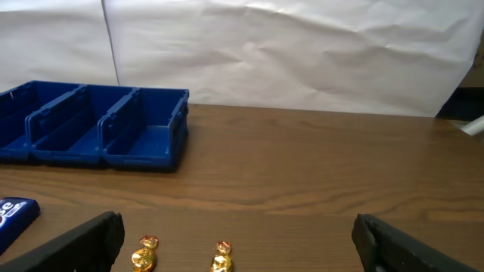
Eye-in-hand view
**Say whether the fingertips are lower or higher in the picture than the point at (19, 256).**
higher

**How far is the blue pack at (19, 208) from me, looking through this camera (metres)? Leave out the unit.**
0.272

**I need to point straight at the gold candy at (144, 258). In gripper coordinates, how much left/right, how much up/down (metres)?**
0.097 to the left / 0.144 down

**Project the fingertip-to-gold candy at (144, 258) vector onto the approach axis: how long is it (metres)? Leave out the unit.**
0.082

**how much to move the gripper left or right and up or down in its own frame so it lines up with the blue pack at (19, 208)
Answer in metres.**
0.248 to the left / 0.124 down

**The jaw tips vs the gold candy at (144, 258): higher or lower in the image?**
higher

